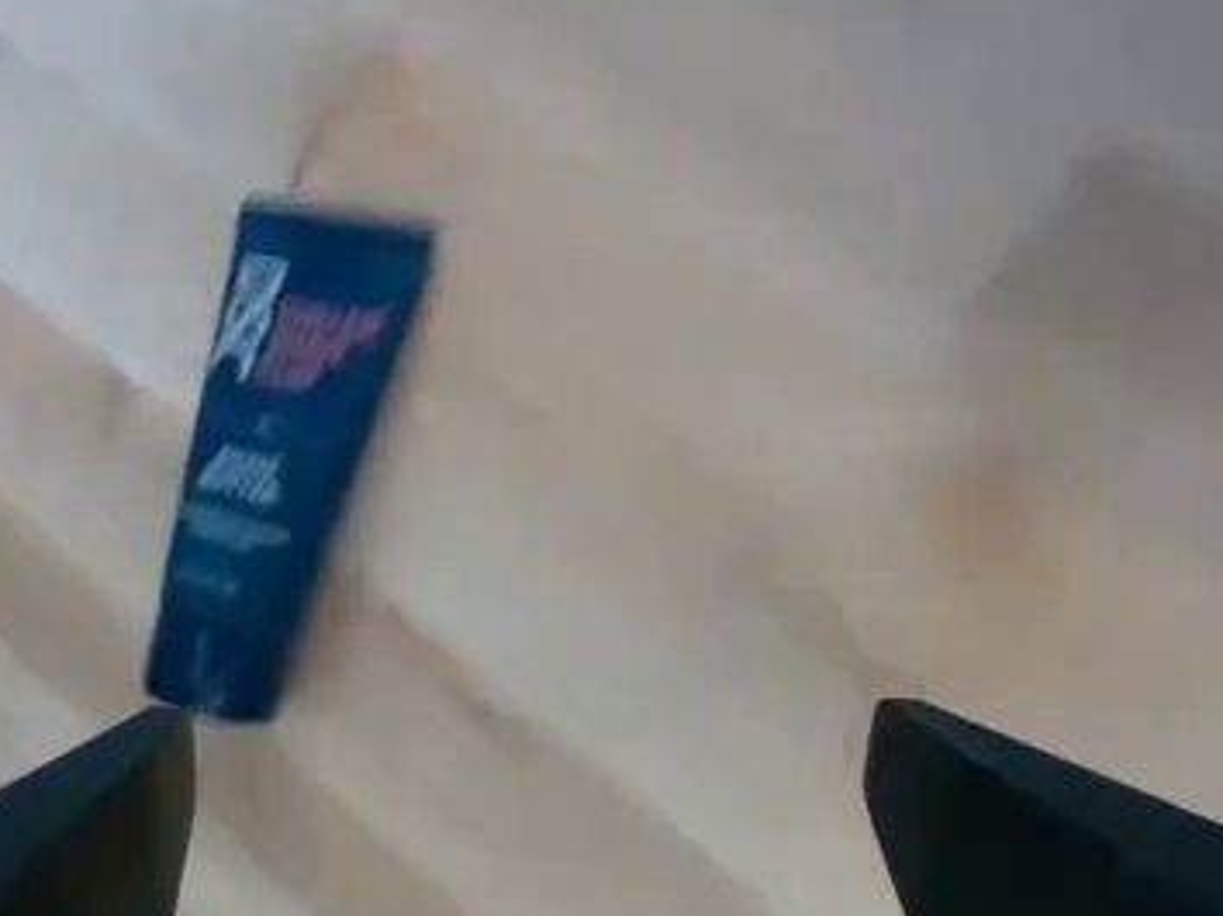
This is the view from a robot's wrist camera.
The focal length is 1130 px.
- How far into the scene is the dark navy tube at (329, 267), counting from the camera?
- 21.8 cm.
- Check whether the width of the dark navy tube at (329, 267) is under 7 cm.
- Yep.
